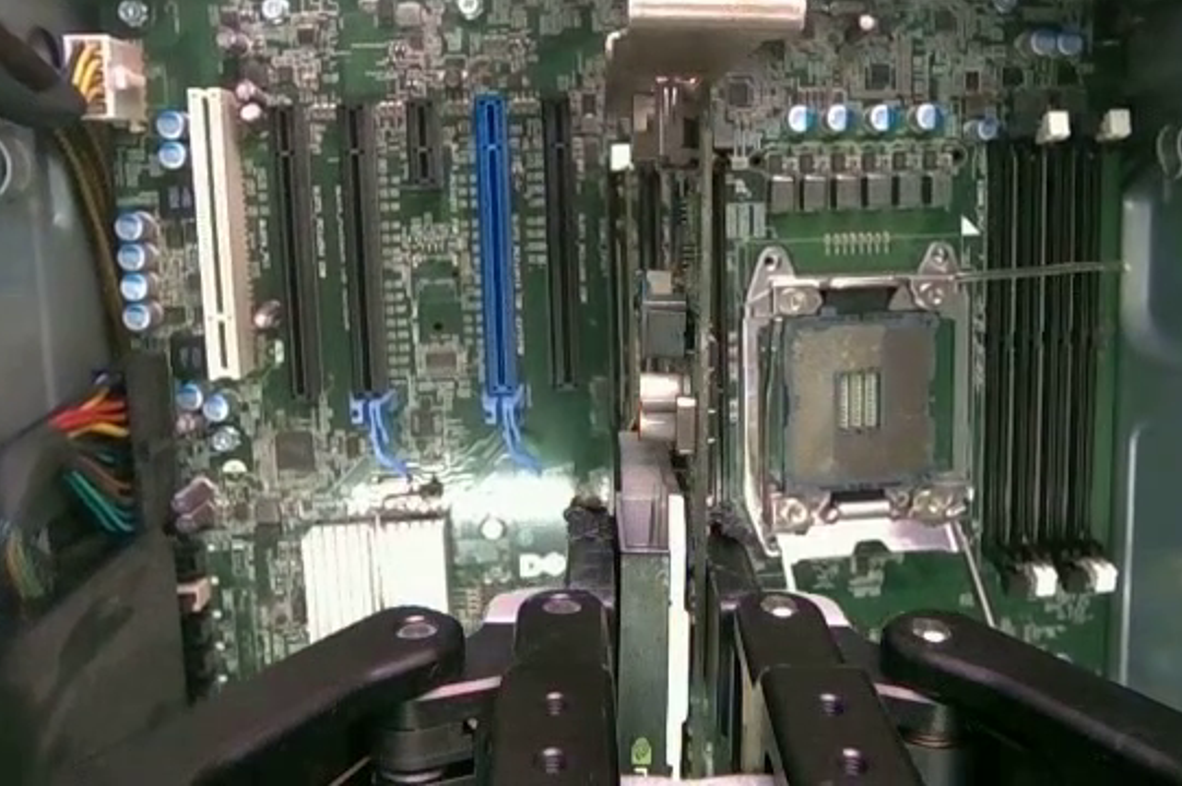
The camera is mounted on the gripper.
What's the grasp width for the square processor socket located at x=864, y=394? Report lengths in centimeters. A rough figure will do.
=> About 5 cm.
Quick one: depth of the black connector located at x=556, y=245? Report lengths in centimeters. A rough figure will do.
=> About 27 cm.
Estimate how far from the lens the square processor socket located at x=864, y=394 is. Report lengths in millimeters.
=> About 283 mm.
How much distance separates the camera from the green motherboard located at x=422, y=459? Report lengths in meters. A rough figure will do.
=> About 0.27 m.
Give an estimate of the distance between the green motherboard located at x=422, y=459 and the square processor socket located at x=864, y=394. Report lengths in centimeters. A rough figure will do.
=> About 14 cm.
